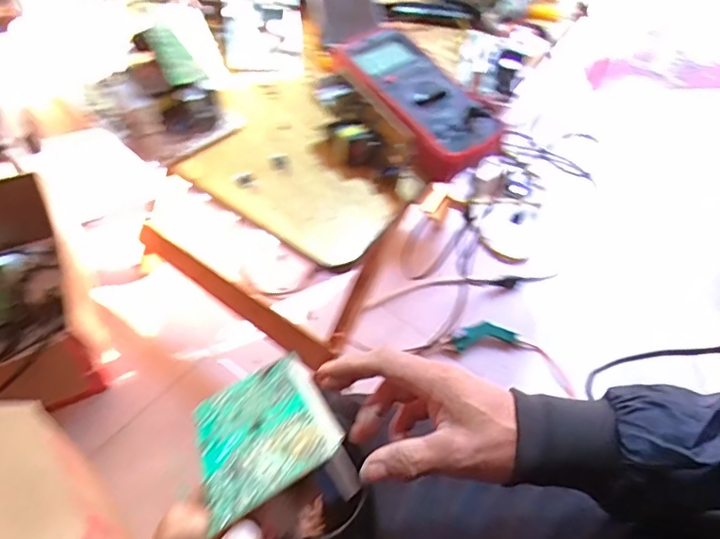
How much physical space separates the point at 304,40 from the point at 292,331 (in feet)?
1.514

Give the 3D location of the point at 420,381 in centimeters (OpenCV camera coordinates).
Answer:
(4.2, 7.8, 37.4)

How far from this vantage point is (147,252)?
40.59 inches

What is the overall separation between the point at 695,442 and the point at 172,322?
2.914 ft

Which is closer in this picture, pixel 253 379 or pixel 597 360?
pixel 253 379

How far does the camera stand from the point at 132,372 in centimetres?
95.9

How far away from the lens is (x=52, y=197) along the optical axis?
101.4 cm

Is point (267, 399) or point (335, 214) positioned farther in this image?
point (335, 214)

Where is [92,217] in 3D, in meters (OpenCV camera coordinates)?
(-0.514, -0.101, 1.033)

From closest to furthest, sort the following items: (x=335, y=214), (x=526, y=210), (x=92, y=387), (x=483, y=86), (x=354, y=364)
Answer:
(x=354, y=364)
(x=335, y=214)
(x=483, y=86)
(x=92, y=387)
(x=526, y=210)

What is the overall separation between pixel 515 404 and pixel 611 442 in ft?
0.208

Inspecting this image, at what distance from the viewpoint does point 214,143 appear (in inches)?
20.68

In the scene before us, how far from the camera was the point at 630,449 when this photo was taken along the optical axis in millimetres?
345

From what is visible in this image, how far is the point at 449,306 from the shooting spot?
1.051 meters

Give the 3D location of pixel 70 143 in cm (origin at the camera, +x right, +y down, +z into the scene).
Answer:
(-55.3, -24.0, 102.6)

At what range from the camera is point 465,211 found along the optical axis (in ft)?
3.780

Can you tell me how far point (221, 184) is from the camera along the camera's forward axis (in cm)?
49.4

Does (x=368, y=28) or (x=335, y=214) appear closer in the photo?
(x=335, y=214)

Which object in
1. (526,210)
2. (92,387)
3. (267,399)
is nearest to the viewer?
(267,399)

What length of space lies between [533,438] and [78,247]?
0.956 m

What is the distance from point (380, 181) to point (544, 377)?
0.675 meters

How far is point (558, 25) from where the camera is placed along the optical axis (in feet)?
2.225

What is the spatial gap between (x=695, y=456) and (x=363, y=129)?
359 mm
